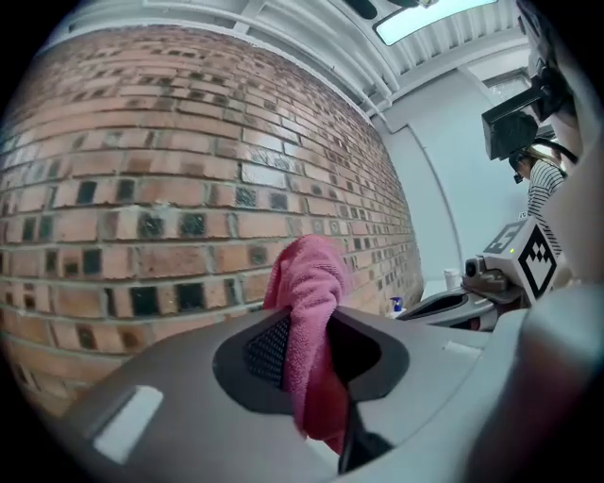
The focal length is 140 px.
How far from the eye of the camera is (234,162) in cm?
27.5

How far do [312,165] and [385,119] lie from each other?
1657 mm

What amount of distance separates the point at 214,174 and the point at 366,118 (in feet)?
5.891

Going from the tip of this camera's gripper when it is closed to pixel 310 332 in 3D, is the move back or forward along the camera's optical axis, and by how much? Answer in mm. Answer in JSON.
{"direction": "back", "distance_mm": 23}

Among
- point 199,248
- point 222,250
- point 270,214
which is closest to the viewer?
point 199,248

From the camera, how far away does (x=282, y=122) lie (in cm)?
39.4

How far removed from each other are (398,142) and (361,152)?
932 millimetres

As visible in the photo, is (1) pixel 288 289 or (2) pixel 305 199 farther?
(2) pixel 305 199

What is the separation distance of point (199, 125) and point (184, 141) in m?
0.060

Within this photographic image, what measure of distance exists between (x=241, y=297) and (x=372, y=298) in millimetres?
473

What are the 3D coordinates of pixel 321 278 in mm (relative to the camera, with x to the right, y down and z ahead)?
(14, 30, 105)

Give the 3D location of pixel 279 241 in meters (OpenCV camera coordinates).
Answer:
(-0.052, 0.006, 0.310)

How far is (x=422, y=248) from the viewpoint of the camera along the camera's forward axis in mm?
1114

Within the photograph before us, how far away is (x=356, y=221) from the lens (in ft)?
1.712

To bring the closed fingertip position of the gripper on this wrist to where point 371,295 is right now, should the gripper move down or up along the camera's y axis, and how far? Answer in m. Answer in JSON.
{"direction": "down", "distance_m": 0.164}

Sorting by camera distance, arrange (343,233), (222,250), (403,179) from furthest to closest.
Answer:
(403,179), (343,233), (222,250)

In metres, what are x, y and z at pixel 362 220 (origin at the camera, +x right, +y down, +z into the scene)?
(0.243, -0.077, 0.556)

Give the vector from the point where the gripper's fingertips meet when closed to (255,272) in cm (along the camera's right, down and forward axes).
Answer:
(-10.1, 1.1, 15.5)

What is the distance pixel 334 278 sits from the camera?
108mm

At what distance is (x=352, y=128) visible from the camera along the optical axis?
0.796 metres

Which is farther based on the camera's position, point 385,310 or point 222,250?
point 385,310

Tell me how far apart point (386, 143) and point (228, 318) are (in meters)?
1.920

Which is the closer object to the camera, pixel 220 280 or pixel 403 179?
pixel 220 280

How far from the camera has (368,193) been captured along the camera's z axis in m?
0.653

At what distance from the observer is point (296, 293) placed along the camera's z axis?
0.100 m

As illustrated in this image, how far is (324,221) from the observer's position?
1.346 ft

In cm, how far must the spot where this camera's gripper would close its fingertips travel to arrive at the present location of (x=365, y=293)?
44.6
